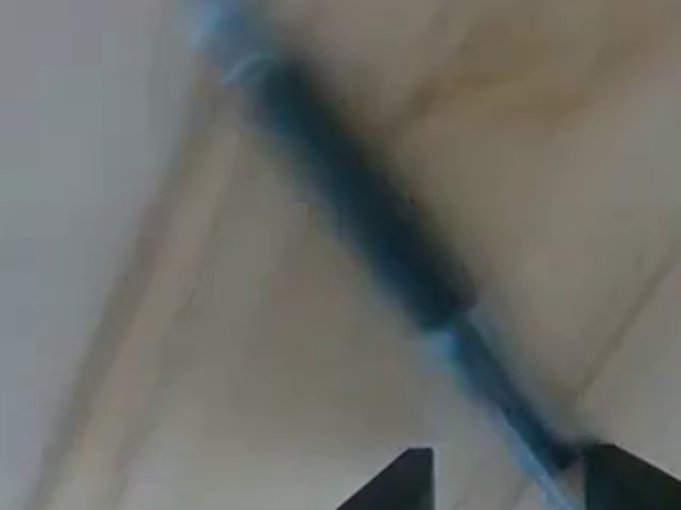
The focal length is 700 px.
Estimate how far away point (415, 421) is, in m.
0.114
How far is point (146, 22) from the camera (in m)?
0.088
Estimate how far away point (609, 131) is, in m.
0.103
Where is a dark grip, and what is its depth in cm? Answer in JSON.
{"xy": [381, 220], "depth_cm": 10.1}
